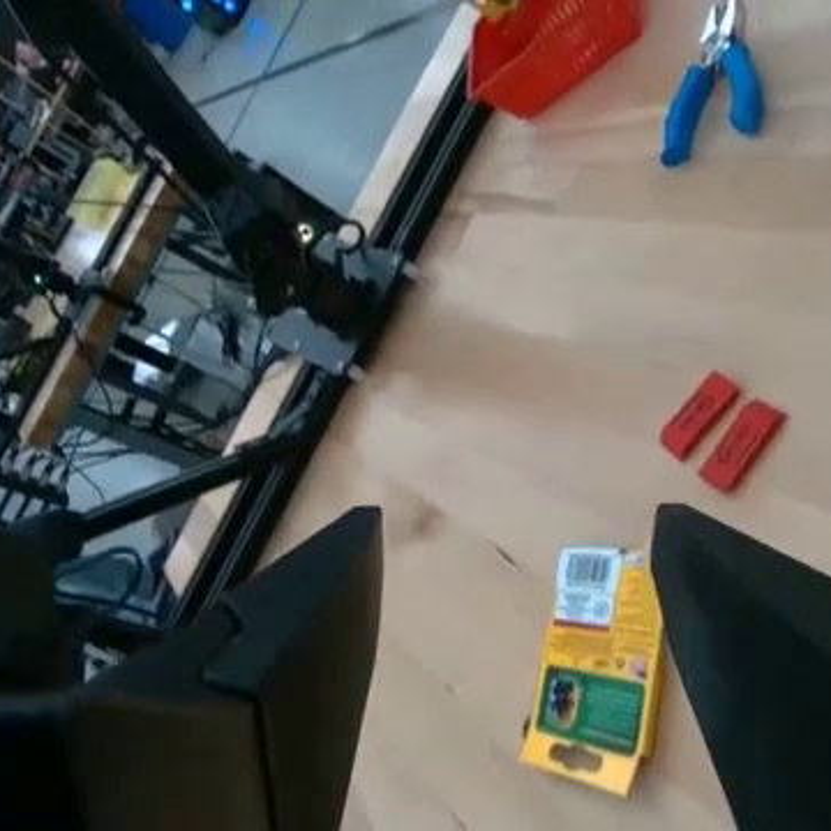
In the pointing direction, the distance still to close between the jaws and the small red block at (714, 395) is twenty-eight centimetres.
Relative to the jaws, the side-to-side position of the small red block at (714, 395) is thirteen centimetres right.
